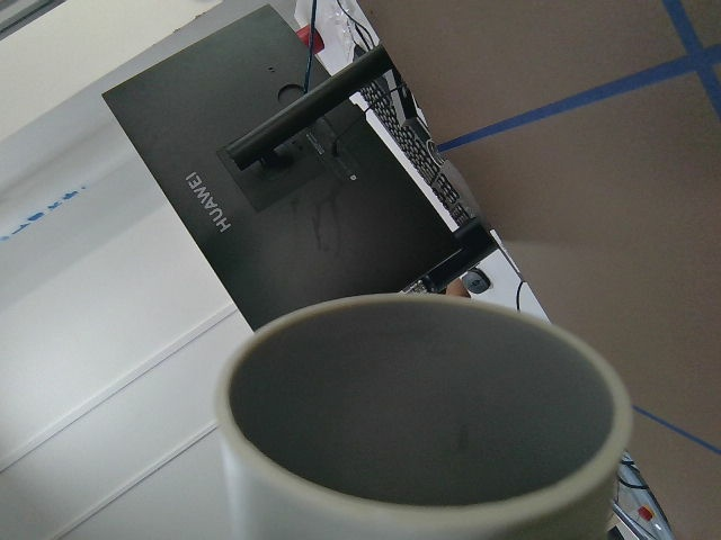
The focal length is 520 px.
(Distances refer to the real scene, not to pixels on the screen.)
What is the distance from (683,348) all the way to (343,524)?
19.80 inches

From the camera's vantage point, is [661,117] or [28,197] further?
[28,197]

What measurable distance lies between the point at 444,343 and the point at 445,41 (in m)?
0.447

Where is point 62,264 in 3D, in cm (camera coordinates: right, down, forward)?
(-138.5, -1.5, 240.8)

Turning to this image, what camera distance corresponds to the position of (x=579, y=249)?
535 millimetres

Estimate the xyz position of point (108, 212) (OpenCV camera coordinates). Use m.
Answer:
(-1.177, -0.262, 2.422)

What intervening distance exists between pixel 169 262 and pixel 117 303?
0.305 meters

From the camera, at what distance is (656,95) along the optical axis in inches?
12.95

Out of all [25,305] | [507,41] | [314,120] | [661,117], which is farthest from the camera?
[25,305]

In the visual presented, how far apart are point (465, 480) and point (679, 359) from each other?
442 millimetres

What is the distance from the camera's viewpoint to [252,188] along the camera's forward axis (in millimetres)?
772

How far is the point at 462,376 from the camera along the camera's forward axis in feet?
0.473

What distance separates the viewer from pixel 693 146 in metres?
0.328

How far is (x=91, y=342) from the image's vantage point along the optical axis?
244.9 cm

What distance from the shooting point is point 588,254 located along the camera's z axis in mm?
526

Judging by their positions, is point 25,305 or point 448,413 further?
point 25,305

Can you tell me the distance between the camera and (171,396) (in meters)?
2.525

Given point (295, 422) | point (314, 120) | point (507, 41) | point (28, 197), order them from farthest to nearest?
1. point (28, 197)
2. point (314, 120)
3. point (507, 41)
4. point (295, 422)

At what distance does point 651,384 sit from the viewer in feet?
1.895

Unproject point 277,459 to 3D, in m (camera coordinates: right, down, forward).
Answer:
(-0.021, 0.047, 0.129)

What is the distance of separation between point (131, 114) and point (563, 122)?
26.43 inches

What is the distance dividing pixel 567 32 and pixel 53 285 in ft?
8.496

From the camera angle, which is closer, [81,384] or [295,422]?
[295,422]
